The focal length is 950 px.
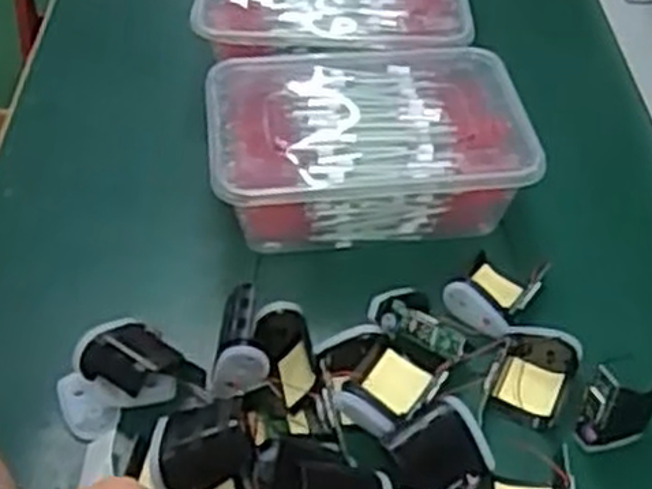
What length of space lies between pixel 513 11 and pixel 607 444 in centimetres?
58.1

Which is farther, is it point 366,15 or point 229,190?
point 366,15

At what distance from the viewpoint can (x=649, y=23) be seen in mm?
668

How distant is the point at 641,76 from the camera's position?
63.6 cm

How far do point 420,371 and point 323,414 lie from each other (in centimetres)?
4.8

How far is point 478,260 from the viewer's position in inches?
19.33

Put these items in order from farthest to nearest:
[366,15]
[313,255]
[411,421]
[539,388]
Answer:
1. [366,15]
2. [313,255]
3. [539,388]
4. [411,421]

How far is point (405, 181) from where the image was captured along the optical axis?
1.521ft

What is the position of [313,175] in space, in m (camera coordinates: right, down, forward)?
(-0.006, -0.034, 0.466)

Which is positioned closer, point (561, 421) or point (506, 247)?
point (561, 421)

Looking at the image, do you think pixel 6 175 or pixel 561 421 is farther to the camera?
pixel 6 175

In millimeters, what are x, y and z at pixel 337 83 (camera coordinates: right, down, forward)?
(6, -89, 520)

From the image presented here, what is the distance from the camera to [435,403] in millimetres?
411

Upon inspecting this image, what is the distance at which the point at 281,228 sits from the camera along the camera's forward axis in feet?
1.589

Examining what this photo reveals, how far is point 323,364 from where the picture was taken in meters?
0.438

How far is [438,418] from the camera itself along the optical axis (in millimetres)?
406

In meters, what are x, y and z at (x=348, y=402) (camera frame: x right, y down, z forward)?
(0.010, 0.066, 0.412)

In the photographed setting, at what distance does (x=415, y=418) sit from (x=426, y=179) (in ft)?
0.396

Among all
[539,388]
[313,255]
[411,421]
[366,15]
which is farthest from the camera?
[366,15]

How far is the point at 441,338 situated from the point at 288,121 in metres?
0.145

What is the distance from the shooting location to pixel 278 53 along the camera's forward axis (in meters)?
0.532

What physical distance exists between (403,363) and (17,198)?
24.1 cm

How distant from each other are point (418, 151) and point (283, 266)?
93mm
